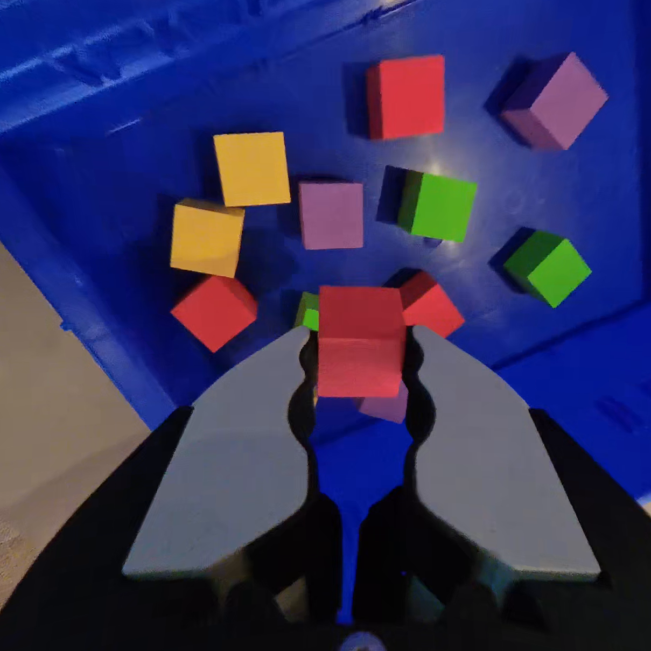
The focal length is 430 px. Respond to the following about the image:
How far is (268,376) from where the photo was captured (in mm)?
104

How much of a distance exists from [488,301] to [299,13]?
0.15 m

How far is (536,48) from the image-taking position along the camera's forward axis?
19.2 cm

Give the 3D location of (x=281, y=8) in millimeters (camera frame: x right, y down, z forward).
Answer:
(-12, -92, 137)

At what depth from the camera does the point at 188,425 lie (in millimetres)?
90

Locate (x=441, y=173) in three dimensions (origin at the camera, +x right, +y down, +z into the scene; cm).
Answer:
(5.6, -7.0, 20.6)

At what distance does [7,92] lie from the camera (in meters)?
0.12

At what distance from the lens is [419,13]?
183mm

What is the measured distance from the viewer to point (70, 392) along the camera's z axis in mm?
226

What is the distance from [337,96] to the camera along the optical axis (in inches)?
7.51

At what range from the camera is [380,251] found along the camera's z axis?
0.709ft

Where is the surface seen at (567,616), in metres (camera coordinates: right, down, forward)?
(0.032, 0.039, 0.052)

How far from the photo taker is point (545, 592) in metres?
0.06
